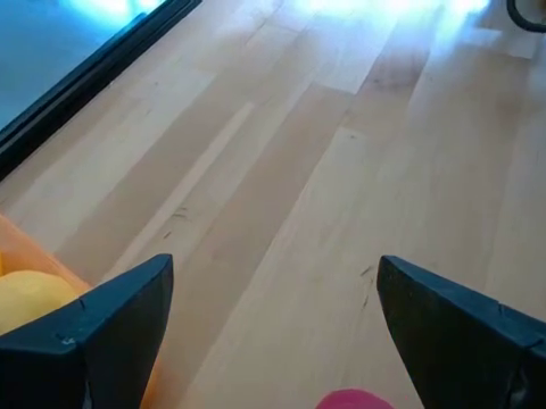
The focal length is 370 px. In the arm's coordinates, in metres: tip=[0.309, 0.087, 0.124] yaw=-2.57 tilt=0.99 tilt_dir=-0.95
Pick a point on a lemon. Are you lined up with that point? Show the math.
Lemon: pixel (15, 299)
Spot straight below the gripper: (278, 375)
Gap right in the picture ≈ -0.142 m
Gap up in the picture ≈ 0.029 m
Picture right, in the arm's axes = (cos(yaw), sin(yaw)) = (cos(-2.57), sin(-2.57)) = (-0.841, -0.541)
Picture up, in the arm's axes = (-sin(yaw), cos(yaw)) = (0.541, -0.841)
Move = gap right × picture right + gap up × picture up = -0.142 × (-0.841, -0.541) + 0.029 × (0.541, -0.841) = (0.135, 0.052) m
Target = tip + move = (0.309, 0.087) + (0.135, 0.052) = (0.444, 0.139) m
Length of the move = √(0.135² + 0.052²) = 0.145 m
Lined up (within 0.02 m)? 0.145 ≥ 0.02, so no
